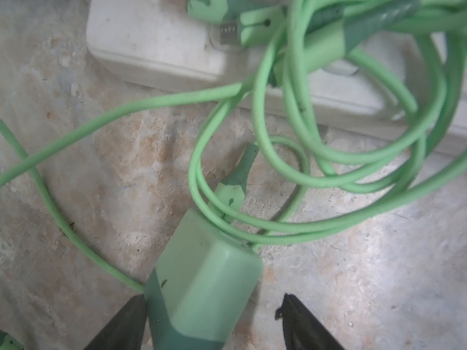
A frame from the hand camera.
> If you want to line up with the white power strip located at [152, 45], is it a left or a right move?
Left
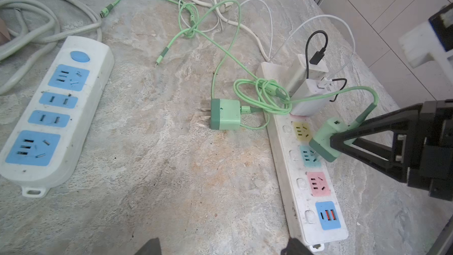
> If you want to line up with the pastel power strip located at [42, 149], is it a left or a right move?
Left
